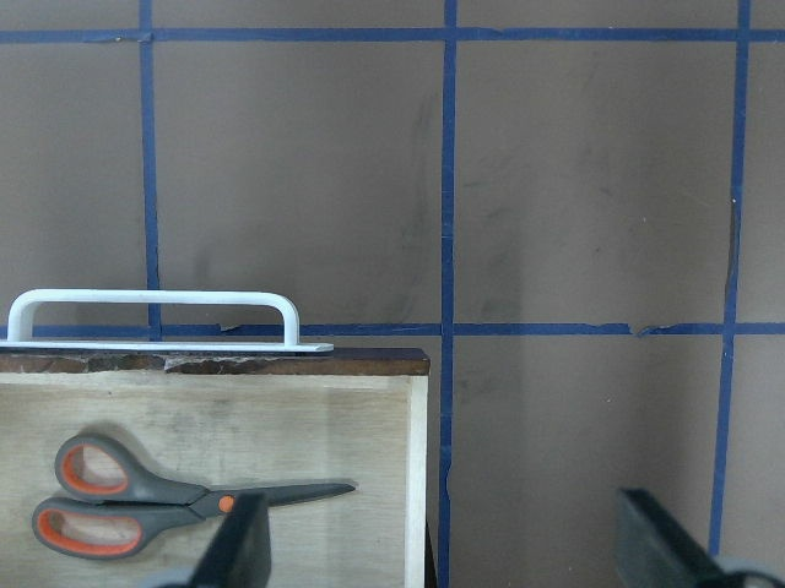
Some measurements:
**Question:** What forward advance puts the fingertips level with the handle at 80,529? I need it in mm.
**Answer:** approximately 194 millimetres

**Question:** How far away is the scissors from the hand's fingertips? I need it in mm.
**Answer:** approximately 282 millimetres

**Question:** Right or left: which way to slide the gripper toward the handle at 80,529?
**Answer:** left

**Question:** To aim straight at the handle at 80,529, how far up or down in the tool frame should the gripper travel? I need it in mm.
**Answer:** 111 millimetres down

